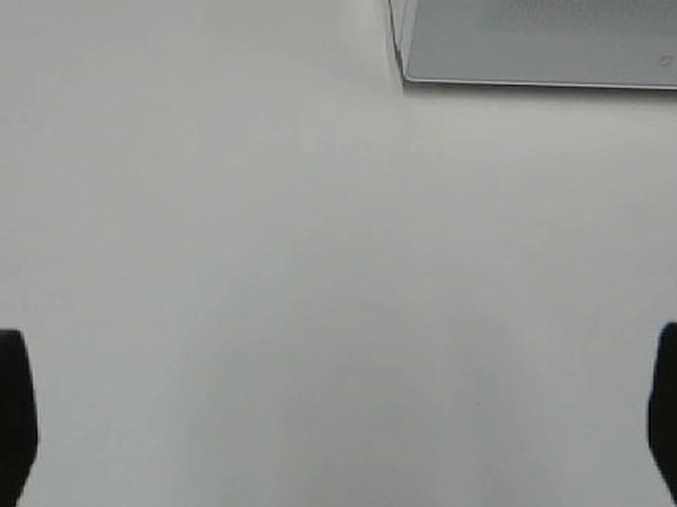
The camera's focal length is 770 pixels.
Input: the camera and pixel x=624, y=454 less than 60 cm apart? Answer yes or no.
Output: Yes
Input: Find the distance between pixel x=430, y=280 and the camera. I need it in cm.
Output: 39.3 cm
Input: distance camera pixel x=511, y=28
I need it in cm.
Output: 44.5 cm
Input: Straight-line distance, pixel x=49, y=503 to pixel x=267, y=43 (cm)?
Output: 31.5 cm
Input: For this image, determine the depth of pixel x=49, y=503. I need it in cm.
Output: 31.7 cm
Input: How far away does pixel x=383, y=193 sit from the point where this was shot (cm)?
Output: 42.9 cm
